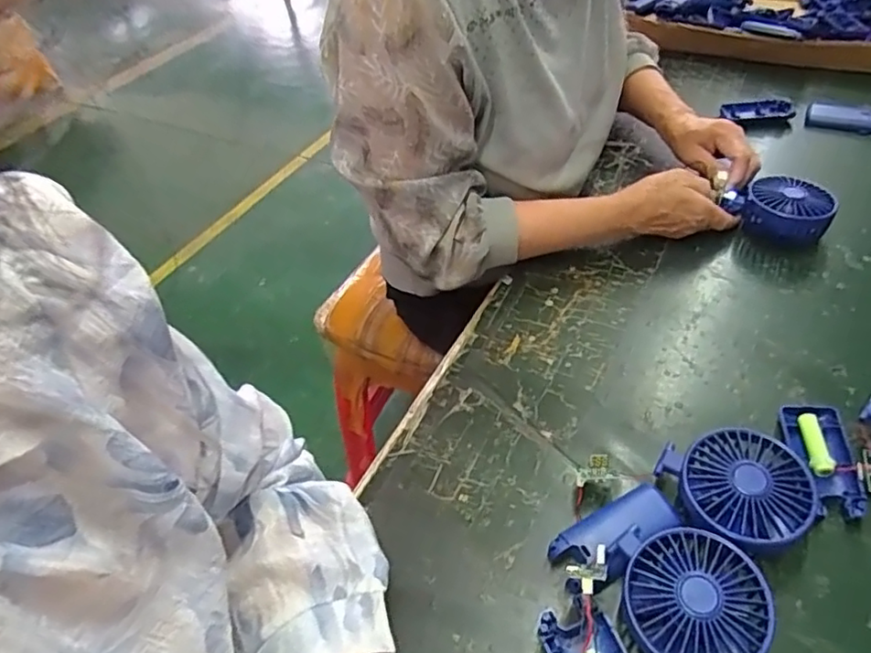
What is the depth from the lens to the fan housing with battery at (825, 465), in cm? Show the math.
Edges: (806, 406), (848, 521)
Physical span across the line of sight ≈ 9.5 cm
Span in the image = √((848 - 806)² + (521 - 406)²) = 122 px
Focal length ≈ 610 px
Distance = focal length · physical span / span in the image = 610 · 9.5 / 122 = 47.5 cm
